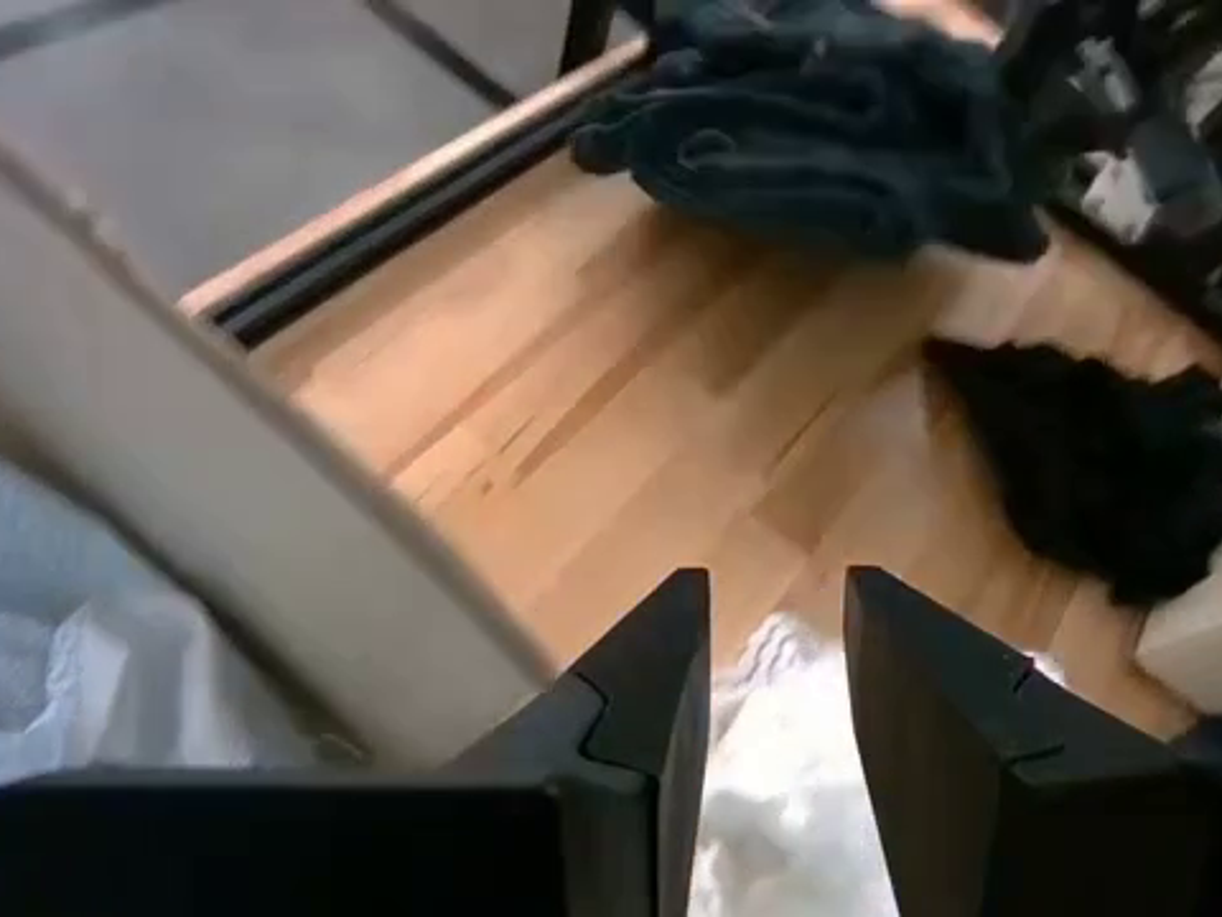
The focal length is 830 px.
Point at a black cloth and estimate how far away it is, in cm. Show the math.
Location: (1108, 447)
Edges: (1060, 562), (1088, 360)
Size in the image = √((1088 − 1060)² + (562 − 360)²) = 204 px
Real size ≈ 11.7 cm
Depth = focal length × real size ÷ size in the image = 830 × 11.7 ÷ 204 = 47.6 cm
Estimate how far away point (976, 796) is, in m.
0.06
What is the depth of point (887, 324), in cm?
53.3
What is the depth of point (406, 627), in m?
0.20
